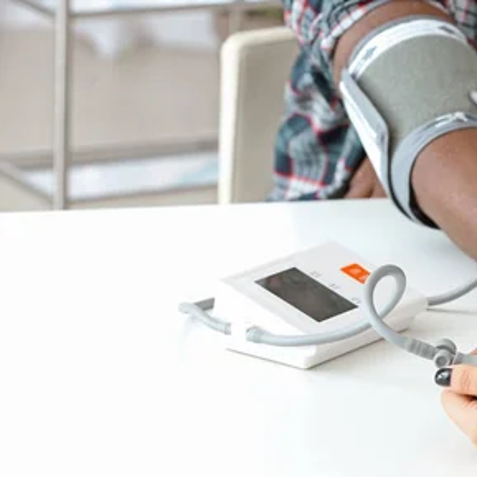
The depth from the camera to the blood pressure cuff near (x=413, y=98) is 187 cm.
